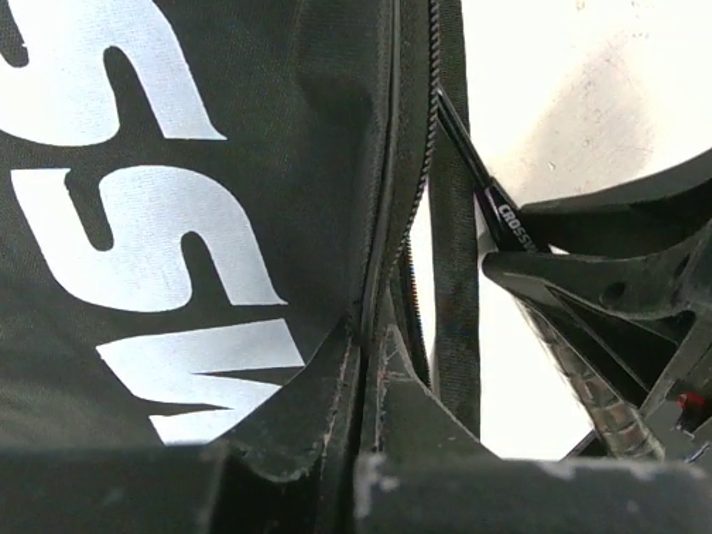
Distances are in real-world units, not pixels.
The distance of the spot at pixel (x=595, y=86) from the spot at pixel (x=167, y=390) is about 20.4 cm.
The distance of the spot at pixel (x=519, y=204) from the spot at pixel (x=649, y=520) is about 22.9 cm.
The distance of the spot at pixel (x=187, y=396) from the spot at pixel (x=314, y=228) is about 8.3 cm.
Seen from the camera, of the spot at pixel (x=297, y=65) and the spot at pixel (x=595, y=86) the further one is the spot at pixel (x=595, y=86).
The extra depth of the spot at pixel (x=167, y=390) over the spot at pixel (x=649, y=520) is 20.4 cm.
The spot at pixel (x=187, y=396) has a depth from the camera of 23.8 cm.
